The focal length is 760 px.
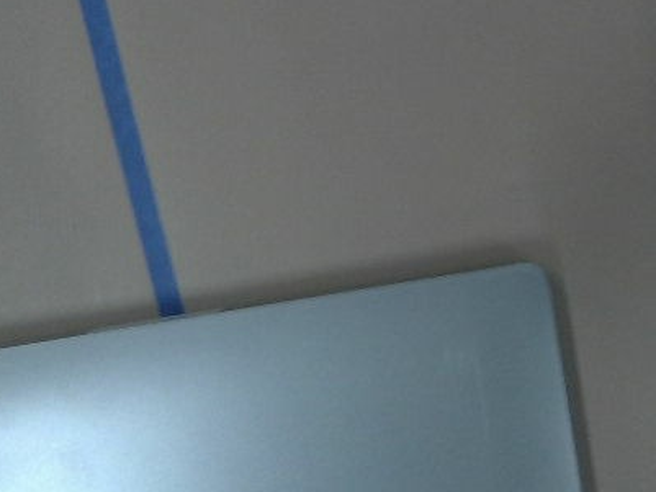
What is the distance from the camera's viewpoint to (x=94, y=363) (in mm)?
310

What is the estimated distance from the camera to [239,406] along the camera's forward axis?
1.017 ft

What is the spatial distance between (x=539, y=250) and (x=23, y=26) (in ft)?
0.69

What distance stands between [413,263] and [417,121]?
0.183ft

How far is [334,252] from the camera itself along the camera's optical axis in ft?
0.98

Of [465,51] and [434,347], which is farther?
[434,347]

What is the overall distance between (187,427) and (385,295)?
96mm

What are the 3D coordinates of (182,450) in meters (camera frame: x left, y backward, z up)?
(0.058, -0.314, -0.082)

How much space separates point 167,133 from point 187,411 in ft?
0.36

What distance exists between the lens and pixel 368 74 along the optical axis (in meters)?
0.28

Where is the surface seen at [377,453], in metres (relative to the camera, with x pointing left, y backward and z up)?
(-0.020, -0.312, -0.084)

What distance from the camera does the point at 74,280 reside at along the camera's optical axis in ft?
1.01

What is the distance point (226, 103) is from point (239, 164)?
0.02m

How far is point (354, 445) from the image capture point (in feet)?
1.02

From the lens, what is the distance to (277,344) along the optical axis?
0.30 metres

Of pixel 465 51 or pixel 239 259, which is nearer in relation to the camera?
pixel 465 51

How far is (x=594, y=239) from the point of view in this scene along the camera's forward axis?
29.0 cm

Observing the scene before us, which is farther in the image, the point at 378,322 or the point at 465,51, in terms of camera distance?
the point at 378,322

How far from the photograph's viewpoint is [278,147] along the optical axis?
291 mm

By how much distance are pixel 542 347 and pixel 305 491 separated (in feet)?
0.37

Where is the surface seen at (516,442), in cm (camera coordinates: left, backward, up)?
(-7.6, -30.7, -7.9)
